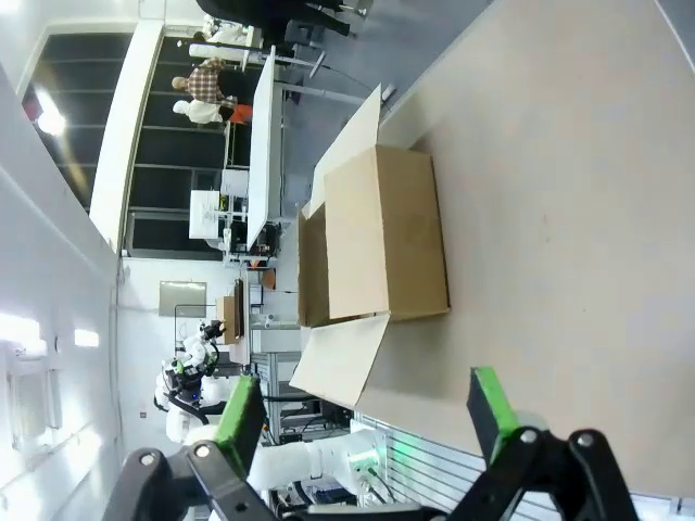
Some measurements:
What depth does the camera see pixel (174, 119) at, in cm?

567.1 cm

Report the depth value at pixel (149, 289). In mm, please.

5430 mm

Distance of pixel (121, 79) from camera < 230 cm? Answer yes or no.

no

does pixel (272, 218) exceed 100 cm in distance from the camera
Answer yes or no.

yes

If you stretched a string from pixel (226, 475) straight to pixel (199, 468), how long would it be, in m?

0.008 m

